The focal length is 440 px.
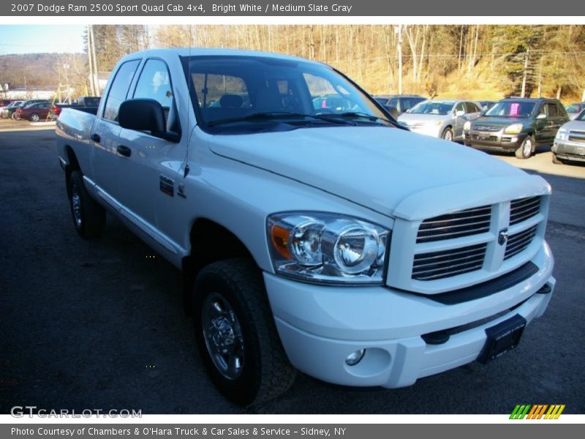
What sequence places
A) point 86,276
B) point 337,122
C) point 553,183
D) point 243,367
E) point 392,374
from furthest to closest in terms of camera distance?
point 553,183 > point 86,276 > point 337,122 > point 243,367 > point 392,374

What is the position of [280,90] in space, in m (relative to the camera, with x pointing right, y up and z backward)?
(-0.09, 0.97, -3.30)

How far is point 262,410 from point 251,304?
717mm

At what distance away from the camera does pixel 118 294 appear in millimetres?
3789

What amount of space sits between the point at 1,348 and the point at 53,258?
1.78 m

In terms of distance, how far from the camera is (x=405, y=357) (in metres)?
1.83

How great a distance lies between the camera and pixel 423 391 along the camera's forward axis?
262 cm

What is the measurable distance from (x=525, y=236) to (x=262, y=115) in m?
1.79

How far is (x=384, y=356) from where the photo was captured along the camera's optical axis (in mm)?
1878

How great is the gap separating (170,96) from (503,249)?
2293mm

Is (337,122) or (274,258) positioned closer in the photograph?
(274,258)

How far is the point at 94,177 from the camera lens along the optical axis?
4.49m

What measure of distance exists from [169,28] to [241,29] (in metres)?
8.40

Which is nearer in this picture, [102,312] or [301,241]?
[301,241]

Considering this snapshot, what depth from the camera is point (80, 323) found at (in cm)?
329

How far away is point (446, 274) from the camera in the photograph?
2.02 metres

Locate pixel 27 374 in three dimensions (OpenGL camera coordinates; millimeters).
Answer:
(-1613, -946, -2678)

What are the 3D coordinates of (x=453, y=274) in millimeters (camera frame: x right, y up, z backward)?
(748, -253, -2041)

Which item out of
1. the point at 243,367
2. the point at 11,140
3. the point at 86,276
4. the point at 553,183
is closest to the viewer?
the point at 243,367

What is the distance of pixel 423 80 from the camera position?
53656mm

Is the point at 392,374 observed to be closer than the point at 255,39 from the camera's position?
Yes

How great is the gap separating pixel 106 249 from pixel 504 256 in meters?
4.10

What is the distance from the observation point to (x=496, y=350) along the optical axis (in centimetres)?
212
